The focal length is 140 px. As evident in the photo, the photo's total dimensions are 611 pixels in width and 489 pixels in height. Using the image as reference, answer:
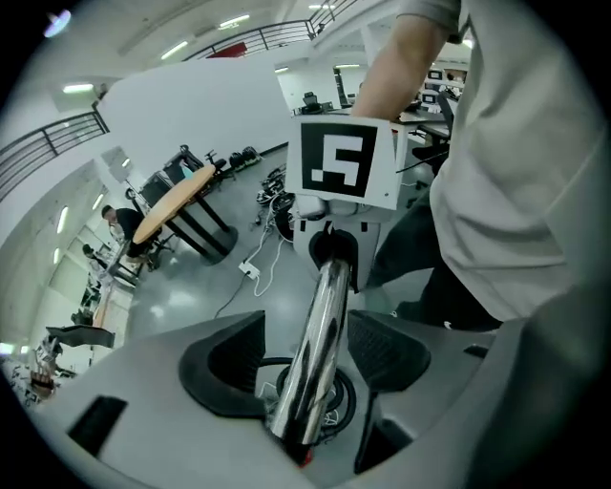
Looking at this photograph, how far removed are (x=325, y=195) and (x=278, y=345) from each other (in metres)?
1.03

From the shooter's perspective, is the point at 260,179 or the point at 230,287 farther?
the point at 260,179

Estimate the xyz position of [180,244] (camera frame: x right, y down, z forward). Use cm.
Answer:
(-196.2, 6.0, 185.8)

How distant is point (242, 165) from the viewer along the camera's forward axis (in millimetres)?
2967

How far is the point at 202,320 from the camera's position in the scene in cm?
103.7

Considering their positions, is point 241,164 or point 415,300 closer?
point 415,300

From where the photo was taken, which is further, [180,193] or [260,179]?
[260,179]

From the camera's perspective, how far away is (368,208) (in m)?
0.14

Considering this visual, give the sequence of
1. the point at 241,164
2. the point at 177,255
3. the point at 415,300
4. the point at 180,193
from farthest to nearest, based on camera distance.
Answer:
the point at 241,164 > the point at 177,255 > the point at 180,193 > the point at 415,300

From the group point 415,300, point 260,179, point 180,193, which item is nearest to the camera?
point 415,300

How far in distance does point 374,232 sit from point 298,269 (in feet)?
3.35

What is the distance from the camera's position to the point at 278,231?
1.44m

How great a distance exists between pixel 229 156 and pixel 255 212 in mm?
2299

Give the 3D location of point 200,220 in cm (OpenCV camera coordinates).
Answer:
(-173.8, -35.0, 208.1)

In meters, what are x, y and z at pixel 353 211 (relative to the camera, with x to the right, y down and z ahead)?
(0.047, -0.029, 0.137)

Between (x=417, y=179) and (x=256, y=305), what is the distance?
84.80 inches

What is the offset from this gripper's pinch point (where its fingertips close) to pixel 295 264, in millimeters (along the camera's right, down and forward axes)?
(-92, 134, 1057)

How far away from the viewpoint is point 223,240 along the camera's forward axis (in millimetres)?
1576

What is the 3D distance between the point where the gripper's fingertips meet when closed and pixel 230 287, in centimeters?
132.0

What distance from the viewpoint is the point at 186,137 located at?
2.15 m

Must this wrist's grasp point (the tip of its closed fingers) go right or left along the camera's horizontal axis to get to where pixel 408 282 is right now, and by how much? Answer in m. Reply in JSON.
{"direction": "right", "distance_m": 0.687}

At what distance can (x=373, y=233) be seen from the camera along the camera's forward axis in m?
0.14

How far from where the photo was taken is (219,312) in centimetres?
105.5

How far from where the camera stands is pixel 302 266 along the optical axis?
1.14 m

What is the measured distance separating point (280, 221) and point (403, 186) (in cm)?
139.5

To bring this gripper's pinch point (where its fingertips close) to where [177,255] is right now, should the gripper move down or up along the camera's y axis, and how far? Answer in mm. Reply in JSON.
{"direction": "down", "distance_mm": 159}

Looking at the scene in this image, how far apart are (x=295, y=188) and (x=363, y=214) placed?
2.84 inches
